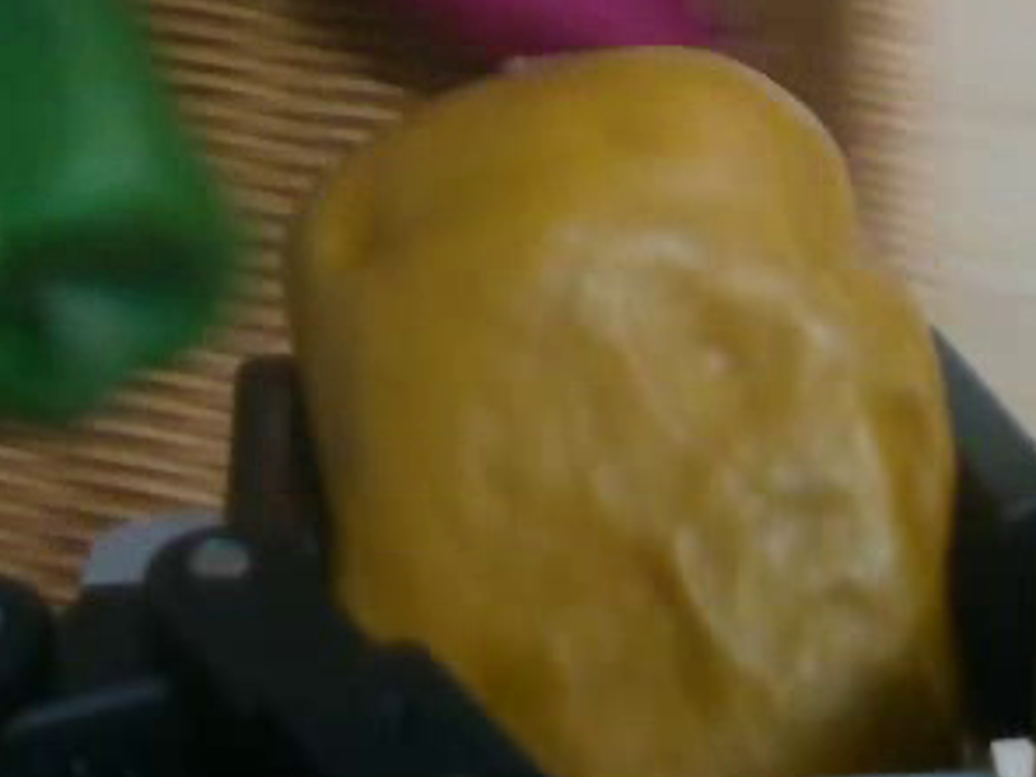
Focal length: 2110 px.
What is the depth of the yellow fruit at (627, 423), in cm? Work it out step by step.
Physical size ≈ 4.5 cm
Endpoints: (319, 454), (943, 392)
Size in the image = √((943 − 319)² + (454 − 392)²) = 627 px
Distance = focal length × physical size ÷ size in the image = 2110 × 4.5 ÷ 627 = 15.1 cm
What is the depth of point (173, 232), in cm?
33.1
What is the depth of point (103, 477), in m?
0.367
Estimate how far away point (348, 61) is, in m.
0.387
